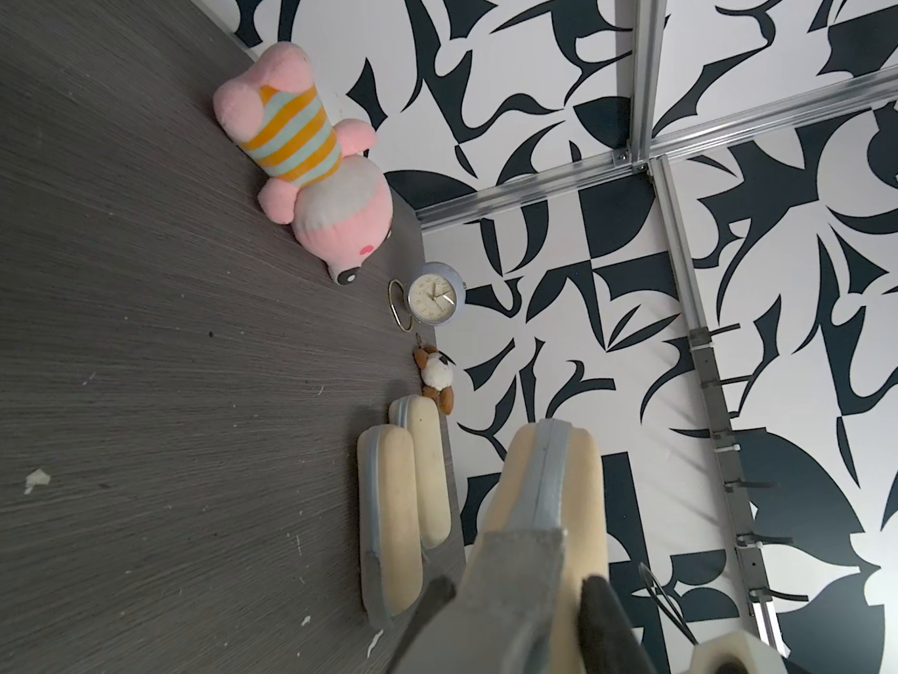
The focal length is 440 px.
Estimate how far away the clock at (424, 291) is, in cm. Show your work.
Real size ≈ 7.6 cm
Edge pixels: (416, 274), (440, 323)
Size in pixels = sqrt((440 - 416)^2 + (323 - 274)^2) = 55 px
Depth = focal length * real size / size in pixels = 440 * 7.6 / 55 = 60.8 cm
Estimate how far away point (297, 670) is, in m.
0.352
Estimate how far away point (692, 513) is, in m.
0.721
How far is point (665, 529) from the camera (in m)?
0.729
